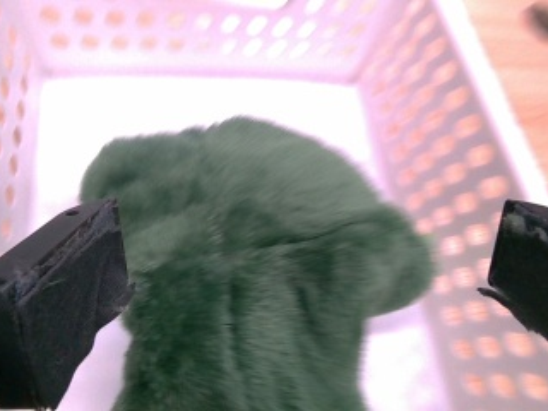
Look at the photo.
Input: How far off is the point at <470, 226> from whoever took this picture? Use a full sentence.
Output: The point at <470, 226> lies at roughly 0.165 m from the camera.
Input: Estimate the true distance between the green plush cloth at <266, 257> and the point at <464, 69>. Use a full sentence.
Output: The distance separating the green plush cloth at <266, 257> and the point at <464, 69> is roughly 0.123 m.
Input: Camera distance of the white basket at <437, 129>? Use a full sentence.
Output: Along the camera's viewing axis, the white basket at <437, 129> is 0.181 m out.
